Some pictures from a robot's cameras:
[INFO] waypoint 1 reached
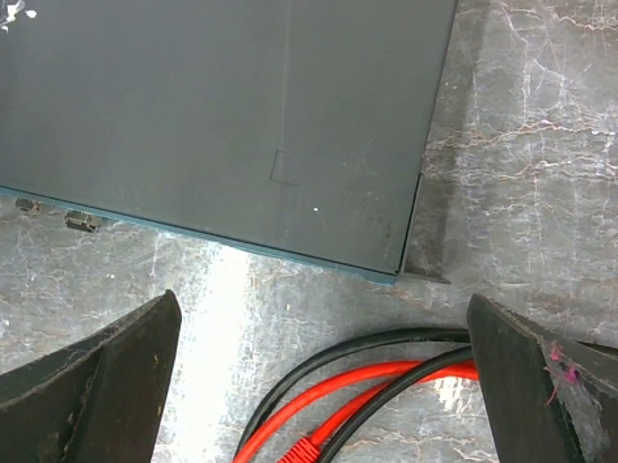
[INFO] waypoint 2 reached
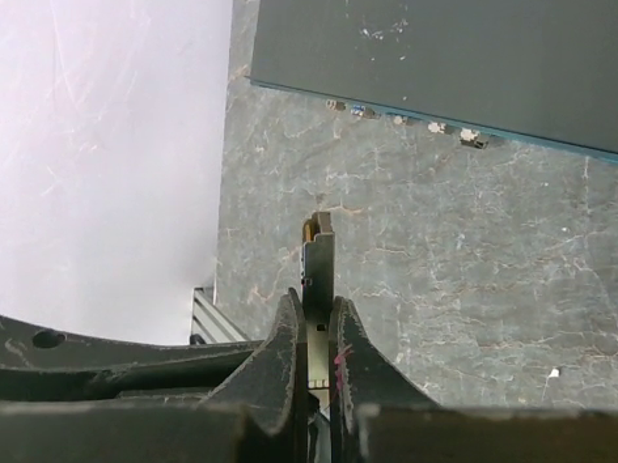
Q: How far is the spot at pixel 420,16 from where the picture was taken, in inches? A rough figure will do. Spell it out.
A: eleven inches
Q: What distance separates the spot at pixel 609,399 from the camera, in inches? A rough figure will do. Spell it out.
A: nine inches
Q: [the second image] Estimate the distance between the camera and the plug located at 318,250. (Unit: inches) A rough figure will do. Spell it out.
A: five inches
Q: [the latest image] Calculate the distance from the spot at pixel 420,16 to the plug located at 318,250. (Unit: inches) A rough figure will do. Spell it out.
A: eight inches
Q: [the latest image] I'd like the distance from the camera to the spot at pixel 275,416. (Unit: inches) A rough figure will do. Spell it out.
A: three inches
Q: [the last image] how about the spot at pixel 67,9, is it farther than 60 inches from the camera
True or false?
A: false
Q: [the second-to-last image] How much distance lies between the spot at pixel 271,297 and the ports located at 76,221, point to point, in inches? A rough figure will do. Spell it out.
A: four inches
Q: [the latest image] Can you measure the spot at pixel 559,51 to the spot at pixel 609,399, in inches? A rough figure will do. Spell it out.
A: six inches
